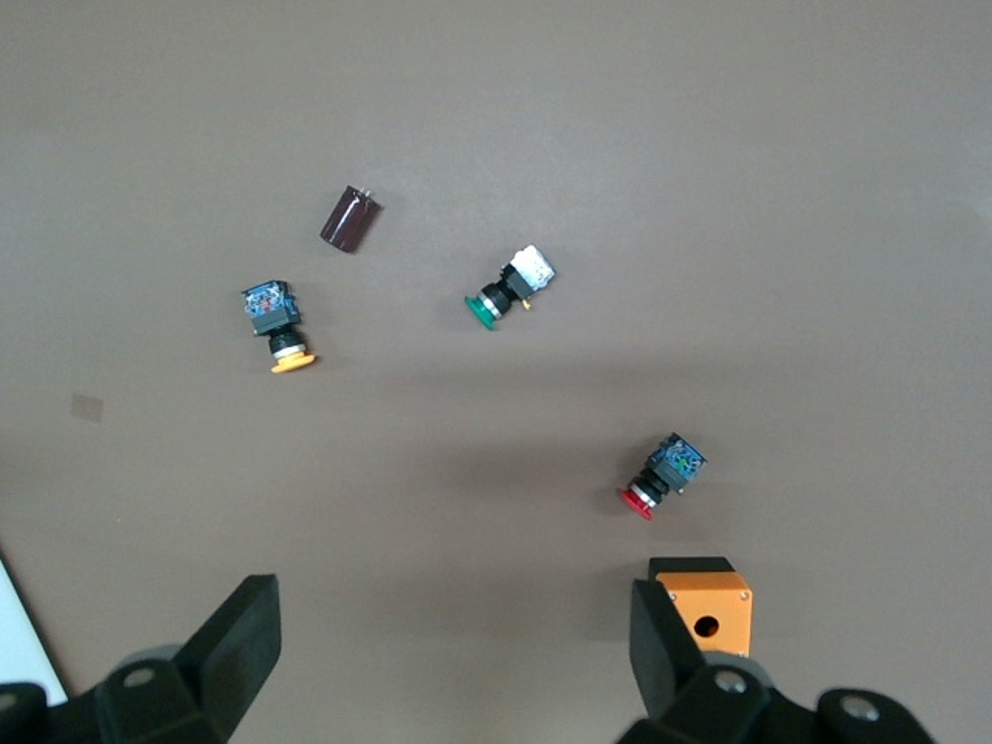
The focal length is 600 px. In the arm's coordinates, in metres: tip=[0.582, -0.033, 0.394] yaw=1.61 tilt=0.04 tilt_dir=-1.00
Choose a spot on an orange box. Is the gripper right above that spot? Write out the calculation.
Orange box: at (706, 608)
Going straight down, the gripper lands at: (499, 380)
Offset right in the picture: about 0.179 m
Offset up in the picture: about -0.195 m
Picture right, in the arm's axes = (cos(yaw), sin(yaw)) = (cos(1.61), sin(1.61)) = (-0.039, 0.999)
Picture up, in the arm's axes = (-sin(yaw), cos(yaw)) = (-0.999, -0.039)
Move = offset right * picture right + offset up * picture up = 0.179 * (-0.039, 0.999) + (-0.195) * (-0.999, -0.039) = (0.188, 0.186) m
Target = tip + move = (0.582, -0.033) + (0.188, 0.186) = (0.770, 0.153) m
Length of the move = sqrt(0.188^2 + 0.186^2) = 0.264 m
Lined up (within 0.02 m)? 0.264 >= 0.02, so no
